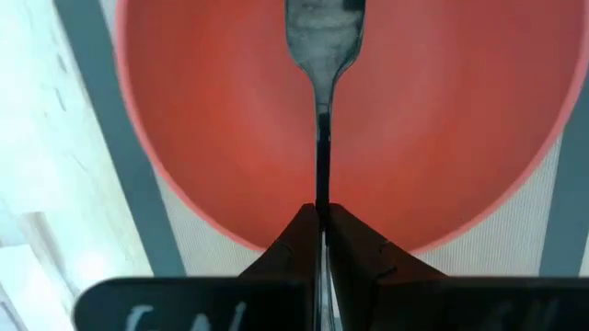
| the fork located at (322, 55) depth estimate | 9.5 cm |
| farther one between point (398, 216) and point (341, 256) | Point (398, 216) |
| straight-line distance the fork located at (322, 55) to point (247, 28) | 6.5 cm |
